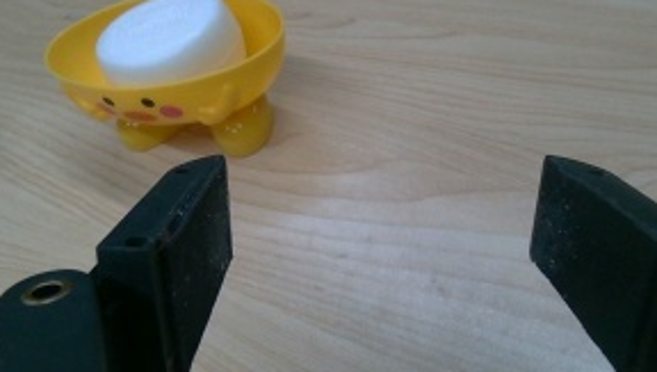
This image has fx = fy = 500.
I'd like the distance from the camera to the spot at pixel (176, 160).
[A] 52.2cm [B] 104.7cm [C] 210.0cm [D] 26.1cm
D
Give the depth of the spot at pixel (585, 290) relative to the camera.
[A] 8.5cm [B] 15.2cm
A
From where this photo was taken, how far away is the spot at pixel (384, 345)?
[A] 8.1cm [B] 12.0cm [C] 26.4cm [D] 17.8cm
D
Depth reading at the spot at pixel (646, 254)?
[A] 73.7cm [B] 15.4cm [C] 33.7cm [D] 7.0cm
D
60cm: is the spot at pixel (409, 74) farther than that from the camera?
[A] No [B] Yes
A
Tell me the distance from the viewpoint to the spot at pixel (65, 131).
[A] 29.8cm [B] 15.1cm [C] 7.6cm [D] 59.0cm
A
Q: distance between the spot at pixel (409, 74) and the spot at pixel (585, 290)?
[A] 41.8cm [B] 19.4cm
B
